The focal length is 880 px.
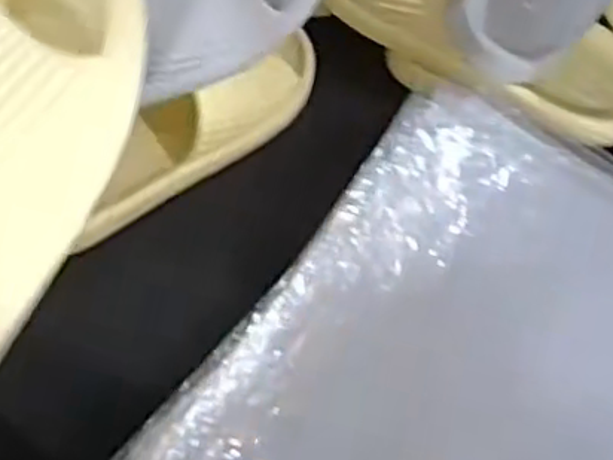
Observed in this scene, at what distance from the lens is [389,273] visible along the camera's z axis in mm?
499

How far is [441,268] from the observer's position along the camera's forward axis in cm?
50.1

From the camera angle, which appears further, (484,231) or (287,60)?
(287,60)

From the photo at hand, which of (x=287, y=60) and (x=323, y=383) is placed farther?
(x=287, y=60)

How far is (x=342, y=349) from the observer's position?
1.600ft

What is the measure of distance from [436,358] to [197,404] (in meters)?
0.133

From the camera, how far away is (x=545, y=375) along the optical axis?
477mm

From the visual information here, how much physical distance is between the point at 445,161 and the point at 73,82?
0.822 ft

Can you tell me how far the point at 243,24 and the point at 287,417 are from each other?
0.225m

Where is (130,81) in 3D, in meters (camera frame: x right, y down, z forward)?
(-0.068, -0.057, 0.335)

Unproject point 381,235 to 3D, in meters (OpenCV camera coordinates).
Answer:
(0.043, 0.003, 0.504)

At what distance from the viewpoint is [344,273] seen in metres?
0.498

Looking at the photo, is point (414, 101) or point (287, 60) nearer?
point (414, 101)

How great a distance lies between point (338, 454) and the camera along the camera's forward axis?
47.0cm

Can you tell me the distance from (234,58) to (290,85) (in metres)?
0.083

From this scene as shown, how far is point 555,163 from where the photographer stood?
0.512 m

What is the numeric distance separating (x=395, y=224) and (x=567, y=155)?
112mm

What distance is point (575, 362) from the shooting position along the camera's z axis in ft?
1.562

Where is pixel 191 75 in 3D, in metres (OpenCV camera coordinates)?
(-0.069, -0.093, 0.524)

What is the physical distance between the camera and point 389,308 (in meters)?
0.496

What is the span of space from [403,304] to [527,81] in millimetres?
162
